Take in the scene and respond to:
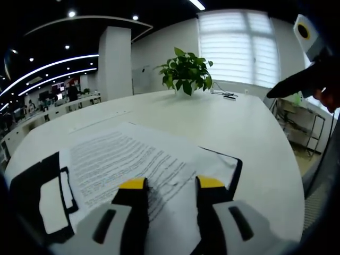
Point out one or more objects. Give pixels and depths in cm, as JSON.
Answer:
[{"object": "page", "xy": [122, 153], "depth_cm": 16.6}]

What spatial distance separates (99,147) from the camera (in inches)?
7.12

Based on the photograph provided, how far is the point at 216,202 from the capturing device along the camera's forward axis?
2.32 inches

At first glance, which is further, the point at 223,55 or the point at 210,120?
the point at 223,55

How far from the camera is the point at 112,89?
90.91 inches

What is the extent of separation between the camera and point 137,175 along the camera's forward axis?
0.125 meters

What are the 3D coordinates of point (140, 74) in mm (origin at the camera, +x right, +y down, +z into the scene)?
(-930, -1609, 3068)

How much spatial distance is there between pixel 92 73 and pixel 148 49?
454.8cm

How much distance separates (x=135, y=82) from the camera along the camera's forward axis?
3.282 metres

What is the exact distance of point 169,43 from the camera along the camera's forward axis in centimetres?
236.7

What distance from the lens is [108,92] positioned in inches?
88.24

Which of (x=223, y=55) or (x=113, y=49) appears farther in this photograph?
(x=113, y=49)

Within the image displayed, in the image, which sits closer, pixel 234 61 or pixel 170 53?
pixel 234 61

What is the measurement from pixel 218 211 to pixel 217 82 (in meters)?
2.387

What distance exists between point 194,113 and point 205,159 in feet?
0.880

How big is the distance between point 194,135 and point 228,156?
0.301 feet

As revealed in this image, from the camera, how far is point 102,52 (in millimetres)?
1954

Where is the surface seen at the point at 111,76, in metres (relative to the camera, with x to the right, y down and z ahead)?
(-1.409, -1.205, 2.174)
